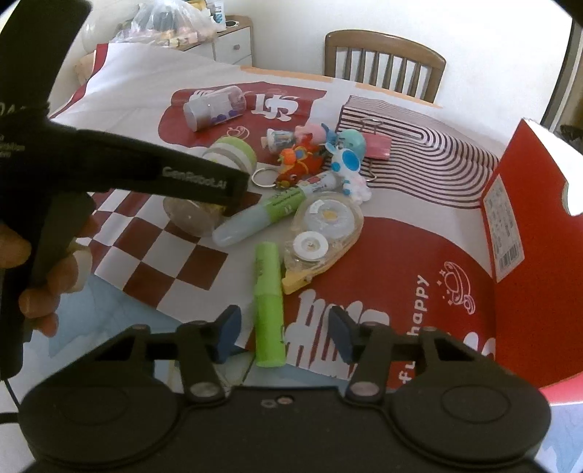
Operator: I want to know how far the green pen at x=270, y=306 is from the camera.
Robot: Approx. 15.6 centimeters.
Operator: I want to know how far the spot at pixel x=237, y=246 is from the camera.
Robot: Approx. 19.7 centimeters.
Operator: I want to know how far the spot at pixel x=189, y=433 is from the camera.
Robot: Approx. 4.2 centimeters.
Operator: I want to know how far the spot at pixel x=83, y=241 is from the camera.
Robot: Approx. 19.3 centimeters.
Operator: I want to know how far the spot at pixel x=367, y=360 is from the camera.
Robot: Approx. 6.9 centimeters.
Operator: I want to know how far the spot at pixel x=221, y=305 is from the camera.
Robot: Approx. 16.9 centimeters.
